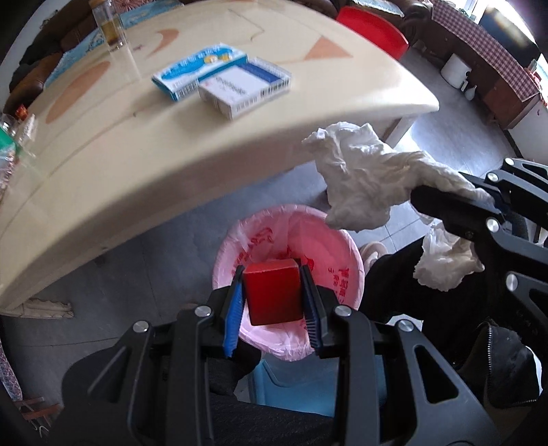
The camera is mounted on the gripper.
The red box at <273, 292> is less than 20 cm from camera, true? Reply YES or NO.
YES

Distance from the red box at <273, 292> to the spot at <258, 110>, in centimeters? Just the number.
17.7

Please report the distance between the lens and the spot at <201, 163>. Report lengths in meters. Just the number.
0.181

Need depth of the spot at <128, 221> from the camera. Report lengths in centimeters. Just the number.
19.4

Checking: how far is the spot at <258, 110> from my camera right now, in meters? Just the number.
0.196

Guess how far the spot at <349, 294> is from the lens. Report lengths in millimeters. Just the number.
346

